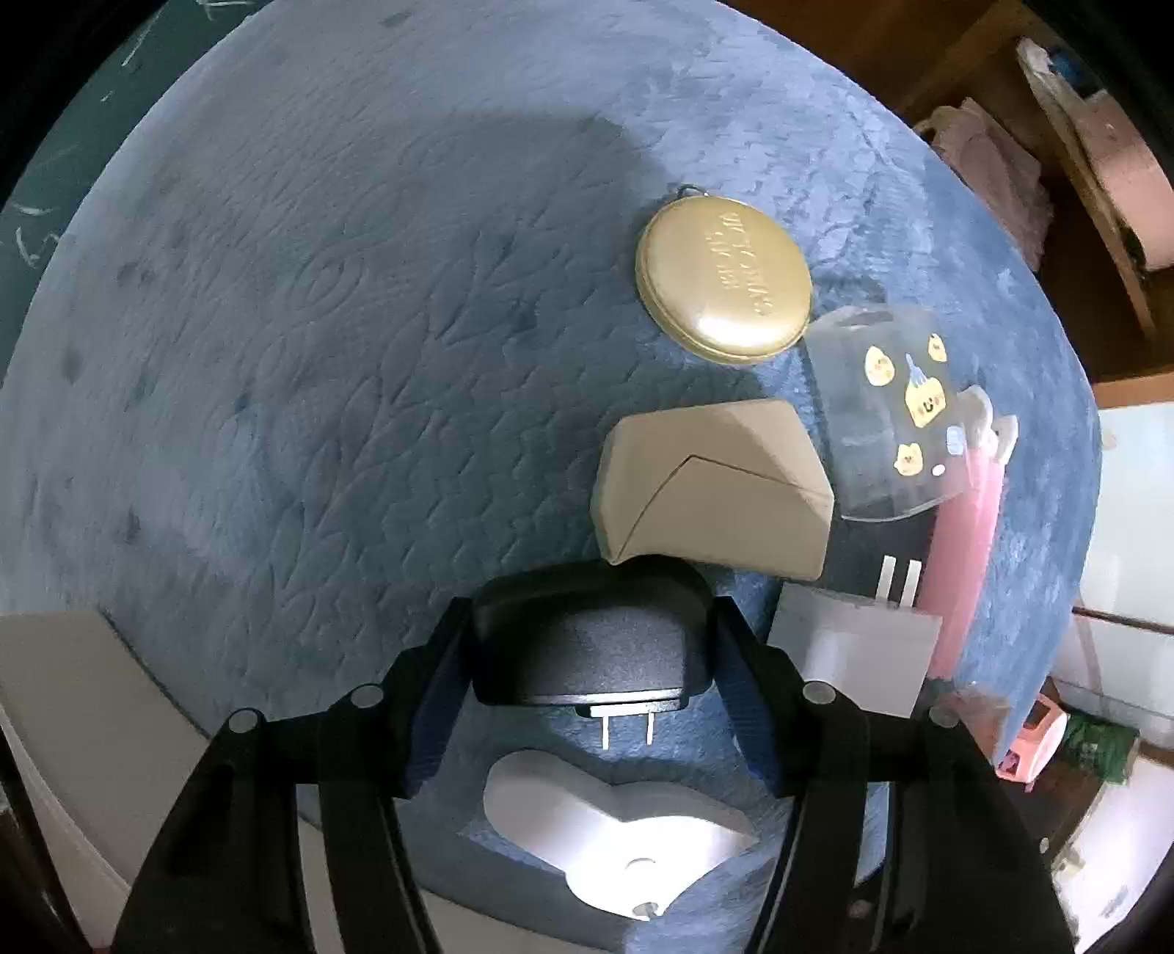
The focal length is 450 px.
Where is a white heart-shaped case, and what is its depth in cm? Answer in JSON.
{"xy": [615, 829], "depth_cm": 10.5}
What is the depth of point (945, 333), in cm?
13.4
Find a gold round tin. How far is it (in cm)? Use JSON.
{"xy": [724, 282], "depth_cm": 10.9}
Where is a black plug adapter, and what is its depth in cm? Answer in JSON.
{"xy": [588, 645], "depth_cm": 10.0}
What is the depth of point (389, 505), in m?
0.116
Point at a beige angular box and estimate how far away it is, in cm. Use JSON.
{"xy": [704, 492], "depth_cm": 10.0}
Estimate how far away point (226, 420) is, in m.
0.109
